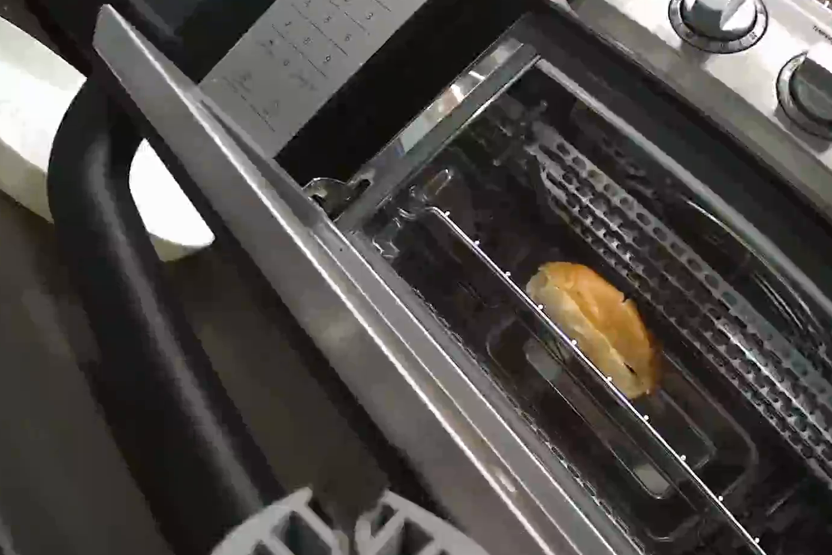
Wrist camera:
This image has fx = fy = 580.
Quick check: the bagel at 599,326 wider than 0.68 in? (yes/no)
Yes

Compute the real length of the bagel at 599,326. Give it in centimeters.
9.7

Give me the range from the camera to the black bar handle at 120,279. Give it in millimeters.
167

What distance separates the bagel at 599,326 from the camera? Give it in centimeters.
32.3

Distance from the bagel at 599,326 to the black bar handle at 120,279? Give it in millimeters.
261

